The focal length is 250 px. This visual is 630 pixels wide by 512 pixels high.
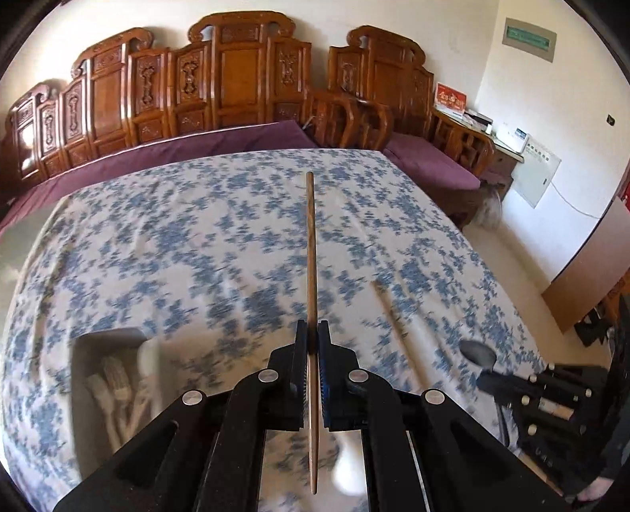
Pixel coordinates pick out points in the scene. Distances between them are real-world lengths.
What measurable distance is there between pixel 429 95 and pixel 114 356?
180.5 cm

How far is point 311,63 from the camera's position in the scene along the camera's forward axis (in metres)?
0.963

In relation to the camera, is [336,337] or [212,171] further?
[212,171]

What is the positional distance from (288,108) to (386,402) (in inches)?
50.99

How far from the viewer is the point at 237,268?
32.7 centimetres

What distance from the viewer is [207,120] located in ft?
3.214

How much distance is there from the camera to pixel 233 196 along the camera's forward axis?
442 mm

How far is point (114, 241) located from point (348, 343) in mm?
421

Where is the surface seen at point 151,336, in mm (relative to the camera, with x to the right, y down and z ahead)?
(-199, 95, 238)

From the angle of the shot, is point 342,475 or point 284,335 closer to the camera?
point 342,475

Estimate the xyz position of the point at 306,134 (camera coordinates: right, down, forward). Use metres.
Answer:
(-0.037, -0.542, 0.998)

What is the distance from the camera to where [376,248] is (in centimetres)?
39.0

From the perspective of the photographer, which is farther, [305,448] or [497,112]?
[497,112]

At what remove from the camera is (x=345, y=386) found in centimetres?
7.5

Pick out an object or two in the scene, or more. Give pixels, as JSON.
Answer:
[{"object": "brown wooden chopstick", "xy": [310, 251]}]

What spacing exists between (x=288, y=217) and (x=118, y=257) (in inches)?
11.95

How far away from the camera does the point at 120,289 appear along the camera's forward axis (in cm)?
27.0

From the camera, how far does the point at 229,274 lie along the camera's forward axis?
318 millimetres
